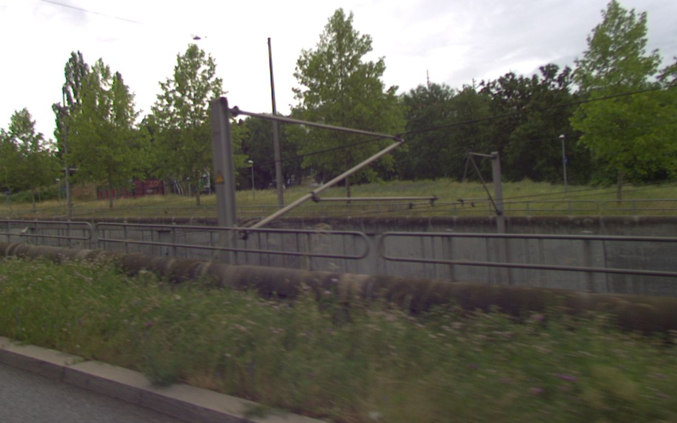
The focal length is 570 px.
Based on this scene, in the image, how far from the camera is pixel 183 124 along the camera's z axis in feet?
143

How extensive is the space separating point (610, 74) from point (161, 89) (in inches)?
1206

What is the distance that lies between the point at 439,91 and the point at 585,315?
52339 mm

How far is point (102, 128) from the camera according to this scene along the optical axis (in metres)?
49.1

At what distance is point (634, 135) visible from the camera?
28.5 m

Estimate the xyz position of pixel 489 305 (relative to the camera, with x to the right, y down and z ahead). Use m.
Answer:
(4.58, 2.79, 18.19)

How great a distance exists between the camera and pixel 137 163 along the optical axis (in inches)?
2032

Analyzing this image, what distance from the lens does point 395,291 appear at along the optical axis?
19625 mm

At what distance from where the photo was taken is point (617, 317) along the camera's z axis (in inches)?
654

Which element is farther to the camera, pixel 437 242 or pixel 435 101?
pixel 435 101

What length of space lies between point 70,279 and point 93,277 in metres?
0.38

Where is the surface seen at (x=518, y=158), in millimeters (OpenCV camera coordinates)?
(15973, -4625, 52940)

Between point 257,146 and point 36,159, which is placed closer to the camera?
point 36,159

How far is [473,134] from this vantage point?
64.4 metres

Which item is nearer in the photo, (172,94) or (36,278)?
(36,278)

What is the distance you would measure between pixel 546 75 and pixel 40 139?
170 feet

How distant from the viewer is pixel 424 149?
217ft

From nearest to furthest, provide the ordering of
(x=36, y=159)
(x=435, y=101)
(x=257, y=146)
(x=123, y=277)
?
(x=123, y=277) < (x=36, y=159) < (x=435, y=101) < (x=257, y=146)

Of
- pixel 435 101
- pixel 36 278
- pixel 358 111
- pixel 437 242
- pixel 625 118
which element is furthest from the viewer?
pixel 435 101

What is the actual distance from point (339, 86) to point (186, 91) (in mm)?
14160

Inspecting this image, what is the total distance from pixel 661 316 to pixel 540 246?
3392mm

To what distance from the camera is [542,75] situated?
174 feet

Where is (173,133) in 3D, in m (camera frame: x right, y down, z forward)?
(-13.16, -6.06, 44.24)
